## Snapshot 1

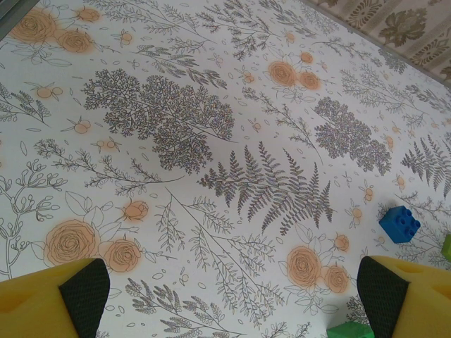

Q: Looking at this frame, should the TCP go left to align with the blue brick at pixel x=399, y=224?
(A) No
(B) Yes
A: (A)
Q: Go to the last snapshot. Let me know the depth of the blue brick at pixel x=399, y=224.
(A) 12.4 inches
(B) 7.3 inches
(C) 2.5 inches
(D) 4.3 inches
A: (A)
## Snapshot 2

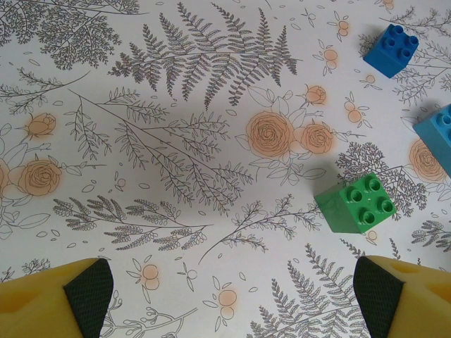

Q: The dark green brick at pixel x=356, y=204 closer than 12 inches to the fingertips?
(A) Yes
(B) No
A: (A)
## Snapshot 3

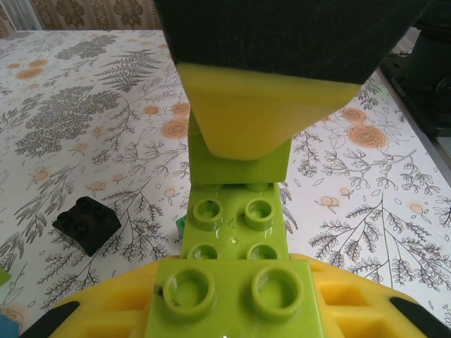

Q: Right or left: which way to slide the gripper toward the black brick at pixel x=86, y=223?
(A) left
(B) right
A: (A)
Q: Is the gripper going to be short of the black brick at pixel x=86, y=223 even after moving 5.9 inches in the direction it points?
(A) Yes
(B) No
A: (B)
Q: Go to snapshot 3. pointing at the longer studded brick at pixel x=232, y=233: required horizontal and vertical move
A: Left 0.0 inches and up 0.7 inches.
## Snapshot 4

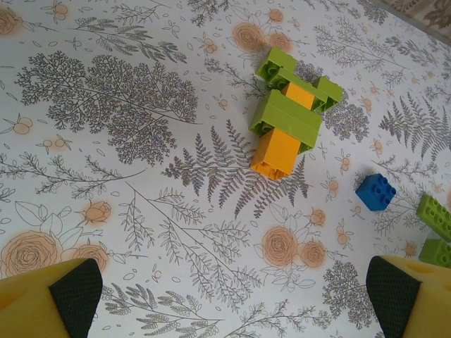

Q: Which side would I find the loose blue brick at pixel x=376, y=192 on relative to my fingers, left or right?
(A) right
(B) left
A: (A)
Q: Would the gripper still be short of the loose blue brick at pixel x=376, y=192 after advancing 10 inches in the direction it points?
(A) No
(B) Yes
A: (A)
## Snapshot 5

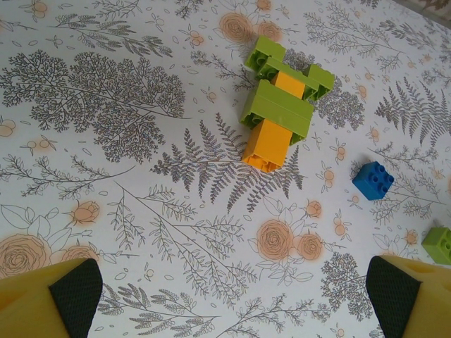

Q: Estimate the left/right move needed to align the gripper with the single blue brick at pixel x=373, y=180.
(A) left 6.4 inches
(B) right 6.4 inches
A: (B)
